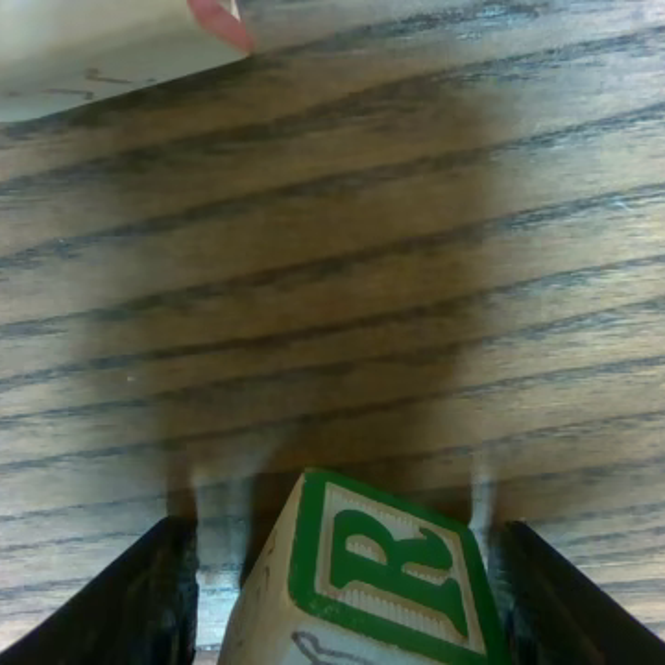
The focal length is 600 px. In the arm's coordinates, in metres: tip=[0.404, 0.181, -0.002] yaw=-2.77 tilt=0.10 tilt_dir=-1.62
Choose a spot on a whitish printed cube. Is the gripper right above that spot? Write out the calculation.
Whitish printed cube: pixel (366, 593)
Spot straight below the gripper: (356, 527)
Gap right in the image ~ 0.000 m
Gap up in the image ~ 0.009 m (measured in the arm's xy plane; from this camera angle, the point appears below the landing spot)
Image right, in the arm's axes = (cos(yaw), sin(yaw)) = (cos(-2.77), sin(-2.77)) = (-0.932, -0.363)
Image up, in the arm's axes = (-sin(yaw), cos(yaw)) = (0.363, -0.932)
Move = gap right * image right + gap up * image up = 0.000 * (-0.932, -0.363) + 0.009 * (0.363, -0.932) = (0.003, -0.008) m
Target = tip + move = (0.404, 0.181) + (0.003, -0.008) = (0.407, 0.173) m
Length of the move = sqrt(0.003**2 + (-0.008)**2) = 0.009 m
Lined up (within 0.02 m)? 0.009 < 0.02, so yes
